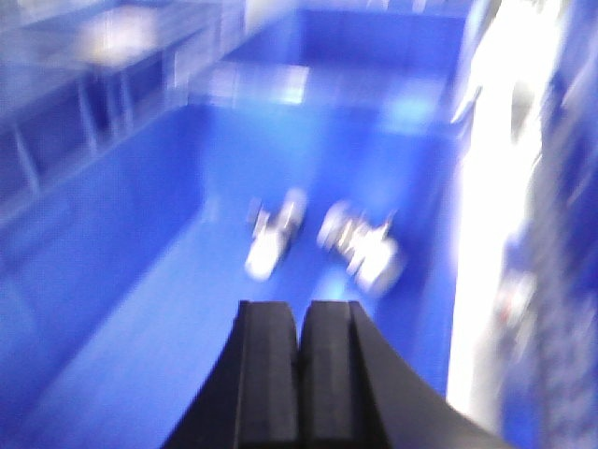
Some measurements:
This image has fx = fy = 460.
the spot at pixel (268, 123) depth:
52.0 centimeters
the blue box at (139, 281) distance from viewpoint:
47.8 centimeters
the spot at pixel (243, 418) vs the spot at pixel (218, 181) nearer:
The spot at pixel (243, 418)
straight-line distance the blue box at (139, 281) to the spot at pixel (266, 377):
42.5 centimeters
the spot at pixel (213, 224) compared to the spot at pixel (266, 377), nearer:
The spot at pixel (266, 377)
